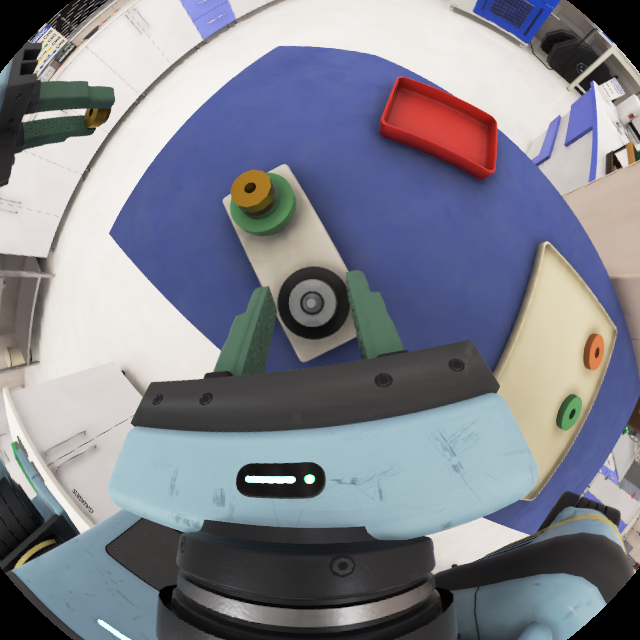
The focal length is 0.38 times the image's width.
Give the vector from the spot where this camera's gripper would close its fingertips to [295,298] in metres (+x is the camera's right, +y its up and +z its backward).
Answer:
(-0.010, -0.003, -0.013)

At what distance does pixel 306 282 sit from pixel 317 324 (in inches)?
1.16

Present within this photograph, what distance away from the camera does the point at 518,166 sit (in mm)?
189

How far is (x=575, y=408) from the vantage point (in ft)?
0.618

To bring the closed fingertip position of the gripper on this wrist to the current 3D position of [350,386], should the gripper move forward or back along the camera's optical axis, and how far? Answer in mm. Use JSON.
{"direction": "back", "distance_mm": 92}

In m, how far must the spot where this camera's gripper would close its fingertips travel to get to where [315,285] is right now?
0.013

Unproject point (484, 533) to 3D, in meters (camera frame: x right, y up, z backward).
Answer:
(1.413, -1.834, -1.161)

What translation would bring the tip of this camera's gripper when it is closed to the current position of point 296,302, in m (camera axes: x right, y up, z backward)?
(-0.010, -0.005, -0.013)

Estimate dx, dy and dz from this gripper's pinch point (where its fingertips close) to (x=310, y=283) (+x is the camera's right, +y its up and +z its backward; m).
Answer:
(0.000, 0.007, -0.012)

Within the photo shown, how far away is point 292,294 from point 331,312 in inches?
1.15

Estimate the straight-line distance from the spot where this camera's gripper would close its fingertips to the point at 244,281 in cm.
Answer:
10.0

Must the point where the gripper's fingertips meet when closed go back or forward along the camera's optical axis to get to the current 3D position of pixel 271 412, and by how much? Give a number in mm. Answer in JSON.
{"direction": "back", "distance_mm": 94}

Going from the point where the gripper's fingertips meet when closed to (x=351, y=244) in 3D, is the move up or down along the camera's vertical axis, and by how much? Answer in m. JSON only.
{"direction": "up", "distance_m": 0.052}

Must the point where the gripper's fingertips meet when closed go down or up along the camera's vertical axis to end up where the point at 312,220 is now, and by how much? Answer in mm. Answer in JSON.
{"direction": "up", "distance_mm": 66}

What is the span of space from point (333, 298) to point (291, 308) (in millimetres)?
29

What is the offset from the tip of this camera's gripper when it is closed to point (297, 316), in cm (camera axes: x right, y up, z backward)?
(-0.9, -1.5, -1.4)

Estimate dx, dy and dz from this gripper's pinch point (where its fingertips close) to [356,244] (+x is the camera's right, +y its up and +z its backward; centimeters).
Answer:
(4.0, 5.2, -6.2)

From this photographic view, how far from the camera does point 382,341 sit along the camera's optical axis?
88 millimetres

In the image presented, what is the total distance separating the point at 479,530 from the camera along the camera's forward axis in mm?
1161

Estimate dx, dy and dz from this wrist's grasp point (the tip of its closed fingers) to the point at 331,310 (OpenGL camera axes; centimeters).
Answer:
(1.4, -1.1, -1.2)
